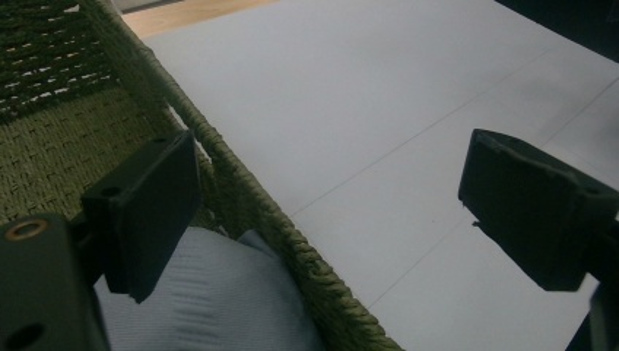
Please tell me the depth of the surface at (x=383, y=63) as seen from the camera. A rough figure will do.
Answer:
approximately 41 centimeters
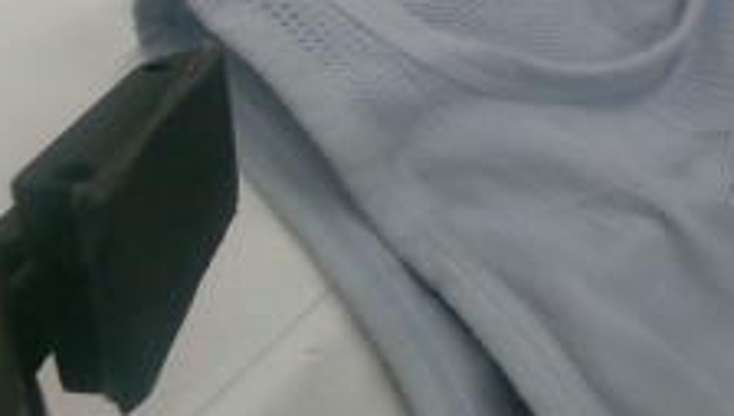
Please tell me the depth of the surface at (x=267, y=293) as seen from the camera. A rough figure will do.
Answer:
approximately 19 centimeters
